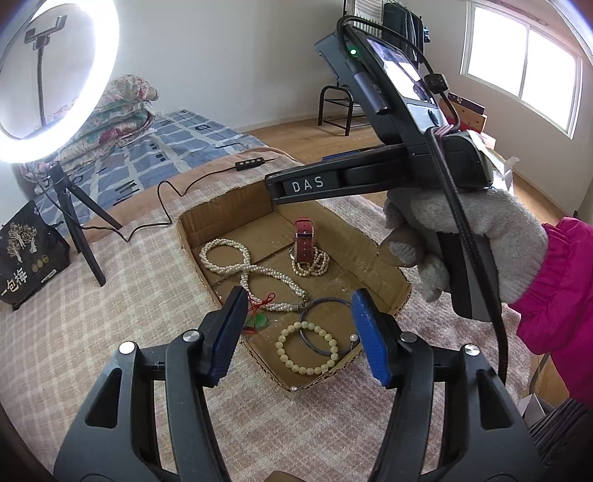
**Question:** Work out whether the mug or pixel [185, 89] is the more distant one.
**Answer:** This photo doesn't show any mug.

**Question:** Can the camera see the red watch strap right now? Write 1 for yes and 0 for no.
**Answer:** 1

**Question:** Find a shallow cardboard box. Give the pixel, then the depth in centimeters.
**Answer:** [371, 245], 25 centimeters

